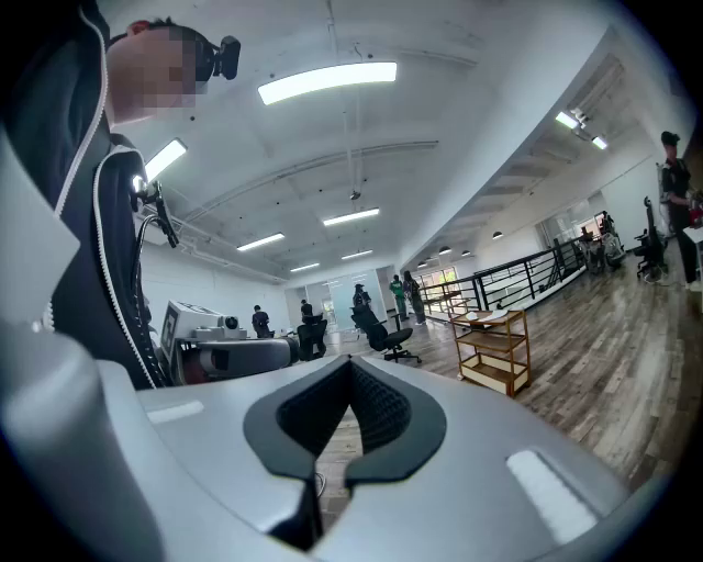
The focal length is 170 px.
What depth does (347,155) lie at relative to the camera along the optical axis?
7.452 ft

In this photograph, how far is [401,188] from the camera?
3.901 meters

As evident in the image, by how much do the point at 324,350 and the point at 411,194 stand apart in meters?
4.179

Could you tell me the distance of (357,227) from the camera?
5.621 m

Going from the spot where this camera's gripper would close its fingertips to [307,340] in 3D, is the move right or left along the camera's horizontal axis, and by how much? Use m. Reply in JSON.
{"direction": "left", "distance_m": 0.689}

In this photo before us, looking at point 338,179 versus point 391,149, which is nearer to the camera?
point 391,149

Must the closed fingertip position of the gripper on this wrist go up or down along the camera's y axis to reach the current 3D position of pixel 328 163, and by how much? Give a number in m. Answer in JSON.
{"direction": "up", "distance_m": 1.841}

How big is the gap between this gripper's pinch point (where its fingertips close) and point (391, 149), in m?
3.180

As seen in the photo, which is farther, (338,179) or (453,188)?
(338,179)

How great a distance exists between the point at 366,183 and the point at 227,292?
15.379 feet

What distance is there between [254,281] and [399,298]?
509.9cm

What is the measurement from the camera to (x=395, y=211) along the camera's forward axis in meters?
5.034

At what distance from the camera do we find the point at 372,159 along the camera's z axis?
281.7cm

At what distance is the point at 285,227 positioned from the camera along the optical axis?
445.7 cm

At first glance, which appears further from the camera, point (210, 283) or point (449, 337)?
point (210, 283)

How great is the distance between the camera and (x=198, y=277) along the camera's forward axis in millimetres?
3220

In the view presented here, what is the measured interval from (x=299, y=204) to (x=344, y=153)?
5.979 feet

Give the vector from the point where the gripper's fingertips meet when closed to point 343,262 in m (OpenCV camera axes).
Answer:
(-0.356, -0.455, 5.977)

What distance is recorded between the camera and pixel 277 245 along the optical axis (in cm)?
535.0

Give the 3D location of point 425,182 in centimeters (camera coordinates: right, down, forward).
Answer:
(156.6, -197.0, 317.8)

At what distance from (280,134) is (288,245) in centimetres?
412.0

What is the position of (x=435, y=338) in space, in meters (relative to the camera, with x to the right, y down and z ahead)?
(1.598, 1.262, 2.922)

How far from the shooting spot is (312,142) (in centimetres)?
200.1

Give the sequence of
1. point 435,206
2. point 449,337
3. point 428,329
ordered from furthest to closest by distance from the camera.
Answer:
1. point 428,329
2. point 435,206
3. point 449,337

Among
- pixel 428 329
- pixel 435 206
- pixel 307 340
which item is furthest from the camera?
pixel 428 329

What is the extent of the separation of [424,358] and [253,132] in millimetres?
3969

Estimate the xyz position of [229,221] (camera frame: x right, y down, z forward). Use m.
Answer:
(-2.998, -1.272, 3.385)
